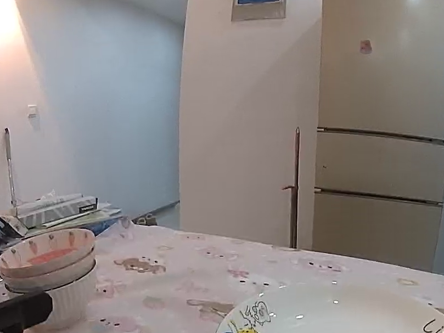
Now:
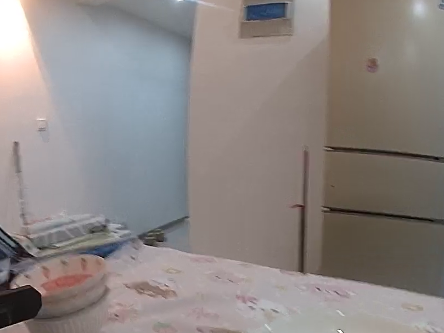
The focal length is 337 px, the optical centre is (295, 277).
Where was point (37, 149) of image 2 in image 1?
[28, 135]
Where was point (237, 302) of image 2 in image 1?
[228, 276]
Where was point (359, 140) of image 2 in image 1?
[352, 121]
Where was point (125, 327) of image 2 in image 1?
[113, 302]
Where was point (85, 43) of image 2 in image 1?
[76, 29]
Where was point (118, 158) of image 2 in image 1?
[109, 143]
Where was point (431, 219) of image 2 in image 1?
[424, 201]
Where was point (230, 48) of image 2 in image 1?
[222, 31]
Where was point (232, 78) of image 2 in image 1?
[224, 61]
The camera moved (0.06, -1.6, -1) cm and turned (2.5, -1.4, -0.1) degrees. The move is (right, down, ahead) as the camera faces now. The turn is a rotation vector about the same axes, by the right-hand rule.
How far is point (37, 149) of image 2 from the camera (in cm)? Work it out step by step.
Same point in image 1: (28, 135)
Lens distortion: too large to triangulate
Depth: about 177.4 cm
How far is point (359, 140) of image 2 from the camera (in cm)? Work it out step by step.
Same point in image 1: (352, 121)
Lens distortion: too large to triangulate
Depth: about 117.3 cm
